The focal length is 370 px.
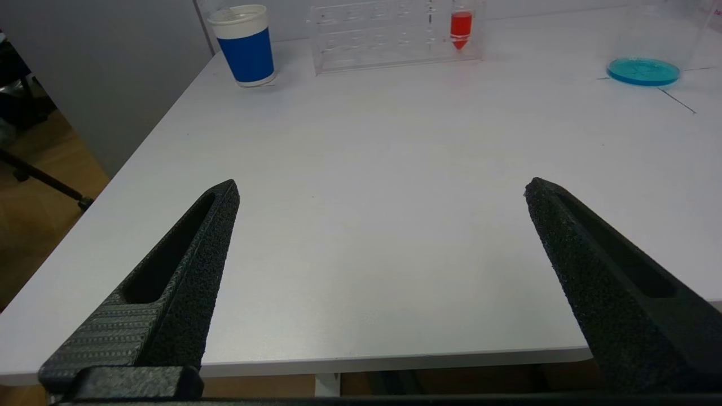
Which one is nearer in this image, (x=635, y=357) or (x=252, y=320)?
(x=635, y=357)

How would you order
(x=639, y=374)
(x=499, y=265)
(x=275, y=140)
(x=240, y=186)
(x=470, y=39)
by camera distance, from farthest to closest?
(x=470, y=39)
(x=275, y=140)
(x=240, y=186)
(x=499, y=265)
(x=639, y=374)

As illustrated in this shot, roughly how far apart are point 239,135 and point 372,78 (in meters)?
0.196

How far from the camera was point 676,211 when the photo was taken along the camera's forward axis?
0.265 metres

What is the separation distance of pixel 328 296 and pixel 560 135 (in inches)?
10.62

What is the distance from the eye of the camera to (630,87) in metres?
0.400

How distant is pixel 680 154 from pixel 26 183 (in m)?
2.534

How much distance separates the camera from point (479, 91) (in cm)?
43.0

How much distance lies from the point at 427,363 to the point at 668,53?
0.429 m

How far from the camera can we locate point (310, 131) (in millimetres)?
406

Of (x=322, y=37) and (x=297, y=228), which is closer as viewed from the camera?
(x=297, y=228)

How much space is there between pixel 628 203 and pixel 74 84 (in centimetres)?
105.2

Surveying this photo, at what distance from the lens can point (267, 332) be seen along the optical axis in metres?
0.231

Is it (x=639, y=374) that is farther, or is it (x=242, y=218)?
(x=242, y=218)

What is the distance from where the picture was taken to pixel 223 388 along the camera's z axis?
0.810 feet

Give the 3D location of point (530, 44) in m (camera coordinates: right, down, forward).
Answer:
(0.248, -0.223, 0.517)

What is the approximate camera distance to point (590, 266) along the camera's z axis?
8.6 centimetres

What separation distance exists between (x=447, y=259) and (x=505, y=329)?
0.060 metres

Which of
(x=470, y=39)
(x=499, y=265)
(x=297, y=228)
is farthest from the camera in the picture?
(x=470, y=39)

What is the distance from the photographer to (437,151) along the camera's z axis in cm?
35.2

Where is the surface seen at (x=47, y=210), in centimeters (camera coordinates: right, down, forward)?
(-146.0, 4.9, 169.8)

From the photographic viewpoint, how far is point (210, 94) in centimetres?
51.5

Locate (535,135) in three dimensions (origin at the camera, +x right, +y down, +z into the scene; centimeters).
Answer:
(17.3, -6.3, 35.2)
